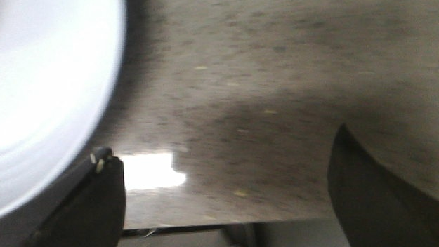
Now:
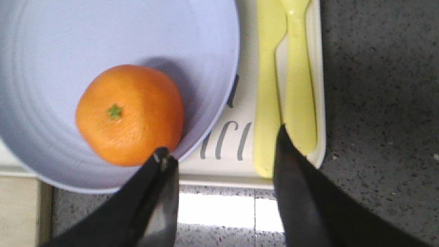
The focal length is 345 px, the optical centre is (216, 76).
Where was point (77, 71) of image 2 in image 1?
out of view
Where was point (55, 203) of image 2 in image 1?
out of view
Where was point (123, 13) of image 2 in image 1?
out of view
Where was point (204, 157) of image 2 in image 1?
out of view
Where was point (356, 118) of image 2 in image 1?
out of view
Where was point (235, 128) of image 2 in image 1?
out of view
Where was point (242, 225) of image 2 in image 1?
out of view
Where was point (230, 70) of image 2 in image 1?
out of view
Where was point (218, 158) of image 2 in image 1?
out of view
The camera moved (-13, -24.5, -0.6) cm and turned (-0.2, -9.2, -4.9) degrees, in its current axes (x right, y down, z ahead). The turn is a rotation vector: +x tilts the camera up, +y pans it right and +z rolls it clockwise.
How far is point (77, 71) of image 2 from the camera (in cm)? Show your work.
Match in image 1: out of view, so can't triangulate
Depth ≈ 29.9 cm
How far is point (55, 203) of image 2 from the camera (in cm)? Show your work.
Match in image 1: out of view, so can't triangulate
Depth ≈ 29.2 cm
